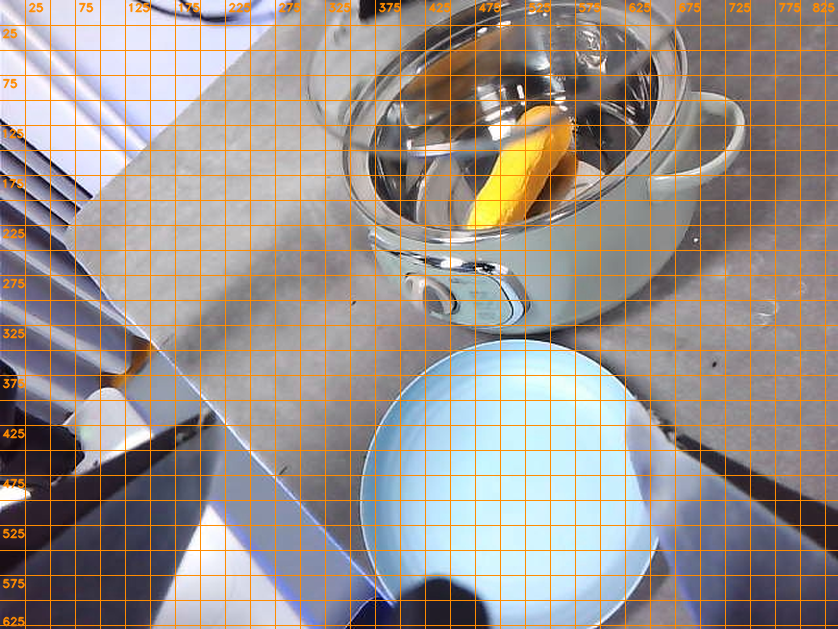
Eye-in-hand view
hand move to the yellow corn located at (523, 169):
0.07 m right, then 0.01 m up, then 0.32 m forward
